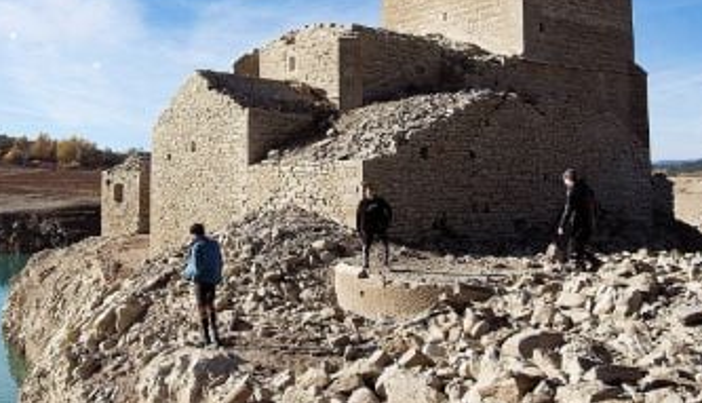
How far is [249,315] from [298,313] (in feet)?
1.93

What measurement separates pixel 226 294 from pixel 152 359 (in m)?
1.51

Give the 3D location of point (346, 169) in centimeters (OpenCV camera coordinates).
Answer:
(-10, -53, 1225)

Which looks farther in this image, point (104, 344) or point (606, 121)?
point (606, 121)

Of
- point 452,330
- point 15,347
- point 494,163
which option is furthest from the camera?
point 15,347

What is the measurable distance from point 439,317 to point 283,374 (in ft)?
5.24

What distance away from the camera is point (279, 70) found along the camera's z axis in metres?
17.3

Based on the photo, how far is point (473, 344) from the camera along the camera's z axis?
6327 millimetres

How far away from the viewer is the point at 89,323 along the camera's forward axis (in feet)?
35.1

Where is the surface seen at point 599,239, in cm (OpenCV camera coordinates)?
(457, 65, 1513)

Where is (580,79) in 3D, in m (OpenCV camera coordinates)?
(5.87, -3.23, 20.52)

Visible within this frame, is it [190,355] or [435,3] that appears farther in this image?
[435,3]

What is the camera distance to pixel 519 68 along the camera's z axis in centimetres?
1898

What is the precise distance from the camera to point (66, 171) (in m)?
66.4

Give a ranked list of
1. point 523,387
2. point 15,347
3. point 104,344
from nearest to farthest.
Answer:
point 523,387 → point 104,344 → point 15,347

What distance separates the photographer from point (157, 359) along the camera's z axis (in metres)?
8.31

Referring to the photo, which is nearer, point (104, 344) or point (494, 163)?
point (104, 344)

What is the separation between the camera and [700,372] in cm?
511

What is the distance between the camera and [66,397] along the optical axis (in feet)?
30.3

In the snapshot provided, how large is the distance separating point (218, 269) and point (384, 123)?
6459 mm

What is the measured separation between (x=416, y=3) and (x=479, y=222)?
9.55 metres

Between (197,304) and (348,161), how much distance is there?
13.2 ft

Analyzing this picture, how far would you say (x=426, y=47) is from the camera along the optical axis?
17.5 metres
